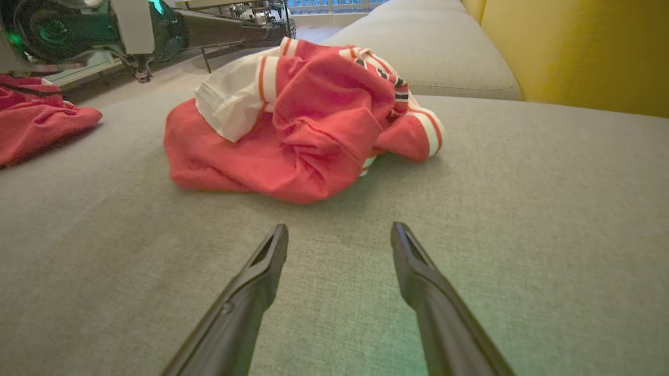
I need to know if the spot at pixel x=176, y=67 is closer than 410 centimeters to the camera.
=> yes
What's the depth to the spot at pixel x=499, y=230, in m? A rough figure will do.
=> Seen from the camera, the spot at pixel x=499, y=230 lies at a depth of 0.16 meters.
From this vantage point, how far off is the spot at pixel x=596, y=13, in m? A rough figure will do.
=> The spot at pixel x=596, y=13 sits 0.36 meters from the camera.
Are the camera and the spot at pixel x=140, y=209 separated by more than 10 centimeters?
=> yes
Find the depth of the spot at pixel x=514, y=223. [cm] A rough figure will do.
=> The spot at pixel x=514, y=223 has a depth from the camera of 17 centimeters.
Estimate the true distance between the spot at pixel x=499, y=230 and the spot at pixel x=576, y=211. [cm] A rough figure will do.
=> As the crow flies, the spot at pixel x=499, y=230 to the spot at pixel x=576, y=211 is 6 centimeters.
